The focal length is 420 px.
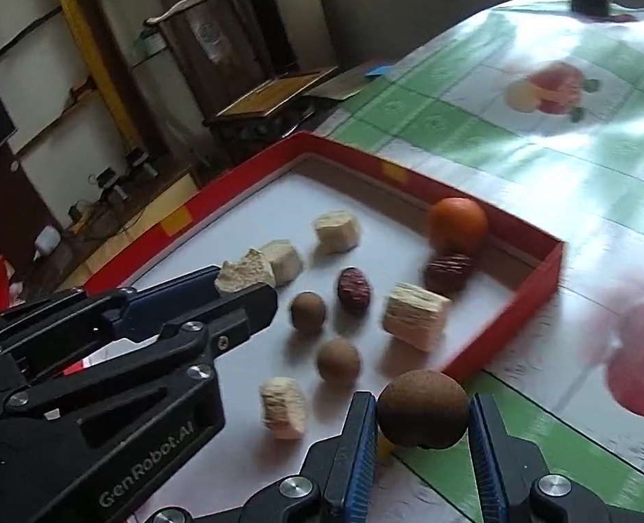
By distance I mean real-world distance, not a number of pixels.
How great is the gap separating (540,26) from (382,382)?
435 millimetres

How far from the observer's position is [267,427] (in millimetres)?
175

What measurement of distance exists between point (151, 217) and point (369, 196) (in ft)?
5.037

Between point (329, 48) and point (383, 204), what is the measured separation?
1.870 meters

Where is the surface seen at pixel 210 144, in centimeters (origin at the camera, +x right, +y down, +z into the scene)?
(-55.8, -56.9, 197.6)

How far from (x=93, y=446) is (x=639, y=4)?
1468 millimetres

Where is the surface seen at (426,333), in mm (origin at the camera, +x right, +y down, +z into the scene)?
(46, 32, 183)

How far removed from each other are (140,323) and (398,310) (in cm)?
11.4

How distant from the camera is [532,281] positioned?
0.174m

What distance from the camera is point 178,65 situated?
152.7 cm

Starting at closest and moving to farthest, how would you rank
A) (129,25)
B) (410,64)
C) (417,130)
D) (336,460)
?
(336,460) < (417,130) < (410,64) < (129,25)

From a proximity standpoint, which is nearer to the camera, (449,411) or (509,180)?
(449,411)

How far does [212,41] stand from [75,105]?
696mm

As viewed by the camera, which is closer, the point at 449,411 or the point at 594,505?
the point at 594,505

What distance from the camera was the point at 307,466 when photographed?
0.086 metres

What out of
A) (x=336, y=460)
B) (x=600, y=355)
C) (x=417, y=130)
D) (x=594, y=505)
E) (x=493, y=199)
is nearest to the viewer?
(x=594, y=505)

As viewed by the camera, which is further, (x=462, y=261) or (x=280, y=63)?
(x=280, y=63)

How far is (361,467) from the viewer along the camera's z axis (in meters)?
0.085

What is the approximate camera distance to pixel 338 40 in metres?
1.930

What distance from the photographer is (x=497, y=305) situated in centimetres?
20.3

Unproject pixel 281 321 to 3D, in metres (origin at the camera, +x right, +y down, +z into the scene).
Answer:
(-0.024, 0.034, 0.240)

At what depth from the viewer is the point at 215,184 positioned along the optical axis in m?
0.349

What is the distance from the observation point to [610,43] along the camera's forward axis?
1.080 ft
